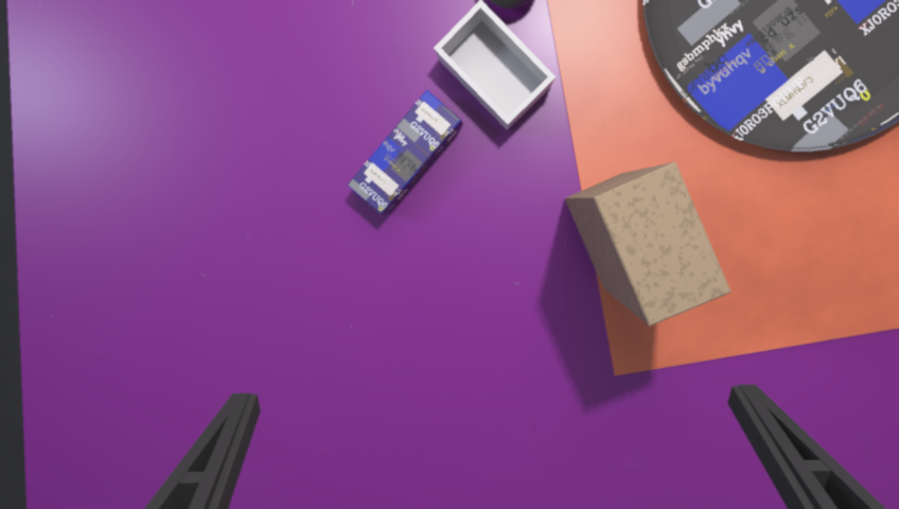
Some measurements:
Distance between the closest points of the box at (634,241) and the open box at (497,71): 6 centimetres
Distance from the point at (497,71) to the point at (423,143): 7 centimetres
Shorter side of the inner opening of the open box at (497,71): 3 centimetres
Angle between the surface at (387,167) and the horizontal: 0 degrees
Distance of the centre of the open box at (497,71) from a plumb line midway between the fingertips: 12 centimetres
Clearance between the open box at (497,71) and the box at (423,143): 2 centimetres
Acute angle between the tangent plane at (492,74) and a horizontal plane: 0 degrees
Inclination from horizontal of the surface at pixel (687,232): 0 degrees
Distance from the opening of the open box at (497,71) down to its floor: 3 centimetres
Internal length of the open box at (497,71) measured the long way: 6 centimetres
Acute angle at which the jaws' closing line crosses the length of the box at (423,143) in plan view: 48 degrees
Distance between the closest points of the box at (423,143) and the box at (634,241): 8 centimetres
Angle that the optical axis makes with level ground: 84 degrees
